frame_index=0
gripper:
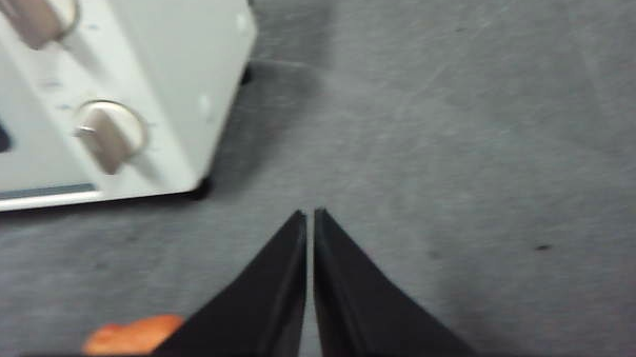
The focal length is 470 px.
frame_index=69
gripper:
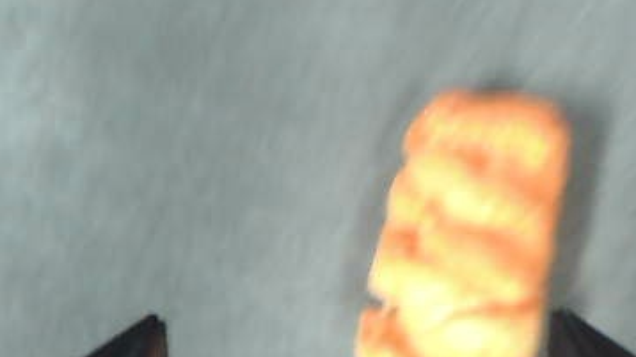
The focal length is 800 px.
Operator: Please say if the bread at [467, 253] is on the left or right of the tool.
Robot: right
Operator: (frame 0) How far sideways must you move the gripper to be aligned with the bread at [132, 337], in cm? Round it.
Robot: left 8
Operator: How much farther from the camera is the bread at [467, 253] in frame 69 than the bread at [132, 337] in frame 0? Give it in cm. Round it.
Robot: 4
